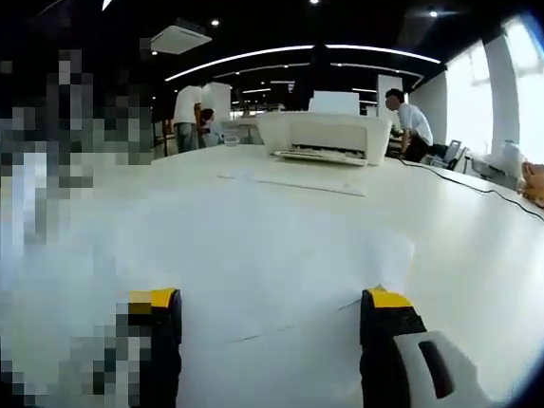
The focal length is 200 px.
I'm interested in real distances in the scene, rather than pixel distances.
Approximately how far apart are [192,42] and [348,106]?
3208 millimetres

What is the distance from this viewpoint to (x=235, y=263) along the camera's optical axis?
0.519 feet

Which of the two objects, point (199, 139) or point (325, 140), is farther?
point (199, 139)

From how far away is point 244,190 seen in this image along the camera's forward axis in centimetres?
33.4

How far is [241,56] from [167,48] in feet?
5.513

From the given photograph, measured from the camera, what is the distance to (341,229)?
0.686 ft

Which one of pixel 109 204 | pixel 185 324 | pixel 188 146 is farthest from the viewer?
pixel 188 146

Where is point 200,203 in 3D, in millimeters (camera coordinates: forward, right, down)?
(279, -104, -1)

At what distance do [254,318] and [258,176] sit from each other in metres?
0.340

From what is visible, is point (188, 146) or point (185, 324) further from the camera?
point (188, 146)

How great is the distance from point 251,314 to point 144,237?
0.152 meters

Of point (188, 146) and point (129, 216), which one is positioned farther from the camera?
point (188, 146)

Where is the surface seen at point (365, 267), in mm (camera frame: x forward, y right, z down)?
(148, 78, 53)

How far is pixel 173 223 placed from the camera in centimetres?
22.0

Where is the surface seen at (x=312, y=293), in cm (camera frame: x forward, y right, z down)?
(12.6, 2.8, 6.2)

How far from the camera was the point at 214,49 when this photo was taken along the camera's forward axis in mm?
3185

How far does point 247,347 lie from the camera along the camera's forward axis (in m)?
0.087

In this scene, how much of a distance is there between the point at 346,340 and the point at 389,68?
5.729m

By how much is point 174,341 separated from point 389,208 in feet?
0.972

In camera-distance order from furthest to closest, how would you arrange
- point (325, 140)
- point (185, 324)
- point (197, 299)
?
point (325, 140), point (197, 299), point (185, 324)

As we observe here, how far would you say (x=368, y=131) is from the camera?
1.654ft

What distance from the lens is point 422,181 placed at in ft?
1.351

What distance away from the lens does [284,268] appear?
15.2 cm
